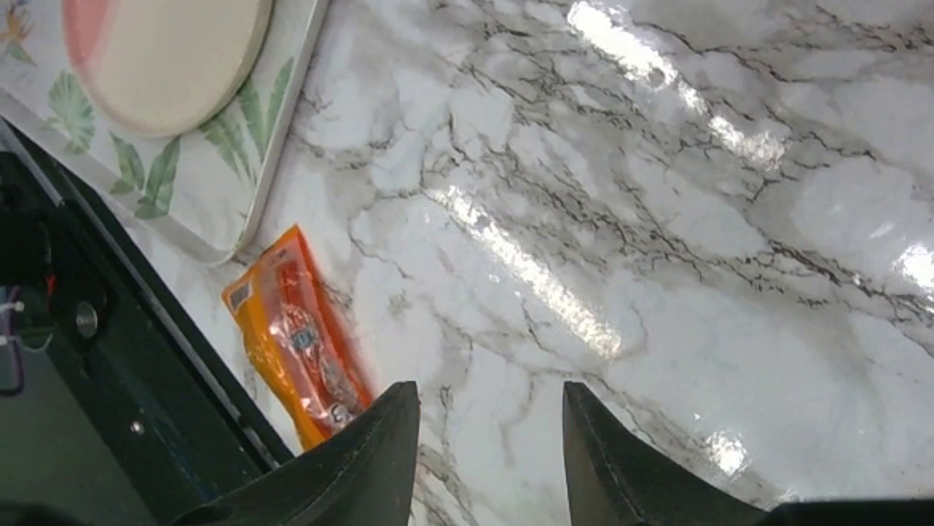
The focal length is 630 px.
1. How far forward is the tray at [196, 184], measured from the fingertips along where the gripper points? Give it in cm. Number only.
27.5
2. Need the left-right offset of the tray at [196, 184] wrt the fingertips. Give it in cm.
21.7 left
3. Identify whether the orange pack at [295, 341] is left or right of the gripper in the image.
left
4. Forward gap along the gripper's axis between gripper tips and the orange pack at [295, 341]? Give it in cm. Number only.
15.2
